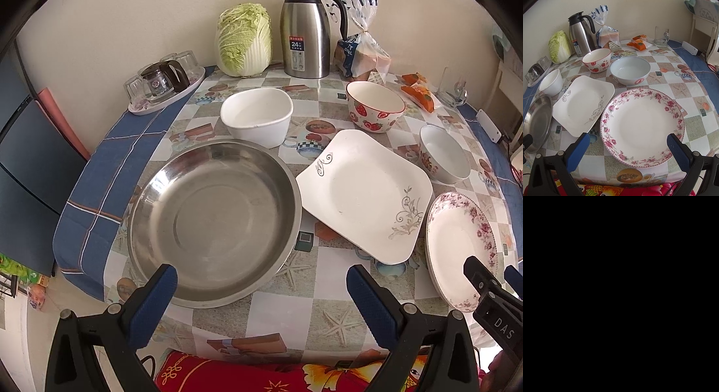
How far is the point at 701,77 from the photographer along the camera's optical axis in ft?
0.890

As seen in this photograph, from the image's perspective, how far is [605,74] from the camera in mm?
328

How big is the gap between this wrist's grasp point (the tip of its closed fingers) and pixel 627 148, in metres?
0.070

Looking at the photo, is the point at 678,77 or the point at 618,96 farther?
the point at 678,77

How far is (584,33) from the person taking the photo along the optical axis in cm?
38.5

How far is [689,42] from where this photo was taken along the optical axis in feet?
1.594

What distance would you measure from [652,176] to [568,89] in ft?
1.115

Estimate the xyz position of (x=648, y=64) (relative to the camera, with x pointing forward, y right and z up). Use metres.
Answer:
(0.250, 0.079, 0.100)

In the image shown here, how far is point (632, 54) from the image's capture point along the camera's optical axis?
1.306 feet

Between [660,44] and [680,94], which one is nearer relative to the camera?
[680,94]

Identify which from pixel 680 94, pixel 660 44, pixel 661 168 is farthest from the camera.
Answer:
pixel 660 44

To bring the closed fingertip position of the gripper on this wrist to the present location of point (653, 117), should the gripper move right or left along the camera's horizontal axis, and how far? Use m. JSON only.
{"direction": "right", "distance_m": 0.065}

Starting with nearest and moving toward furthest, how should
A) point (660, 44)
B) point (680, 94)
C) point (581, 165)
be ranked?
1. point (581, 165)
2. point (680, 94)
3. point (660, 44)

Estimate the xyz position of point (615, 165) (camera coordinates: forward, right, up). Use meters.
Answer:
(0.153, -0.015, -0.139)

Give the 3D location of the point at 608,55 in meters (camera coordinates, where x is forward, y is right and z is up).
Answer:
(0.295, -0.044, 0.149)

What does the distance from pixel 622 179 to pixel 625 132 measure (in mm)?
109

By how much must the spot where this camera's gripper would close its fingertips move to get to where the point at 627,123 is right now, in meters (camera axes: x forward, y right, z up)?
(0.080, 0.003, -0.009)

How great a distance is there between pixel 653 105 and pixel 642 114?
0.038 meters

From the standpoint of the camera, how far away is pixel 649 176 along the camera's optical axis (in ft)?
0.427

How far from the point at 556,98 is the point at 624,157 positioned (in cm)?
31.8

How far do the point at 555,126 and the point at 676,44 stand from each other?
755mm

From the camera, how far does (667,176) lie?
122mm

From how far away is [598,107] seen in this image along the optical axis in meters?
0.237

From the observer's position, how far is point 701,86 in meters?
0.243

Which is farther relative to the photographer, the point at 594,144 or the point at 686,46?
the point at 686,46

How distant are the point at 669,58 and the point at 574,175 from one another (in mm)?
540

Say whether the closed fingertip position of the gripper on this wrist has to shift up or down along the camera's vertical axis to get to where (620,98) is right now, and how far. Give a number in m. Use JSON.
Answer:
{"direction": "up", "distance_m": 0.046}
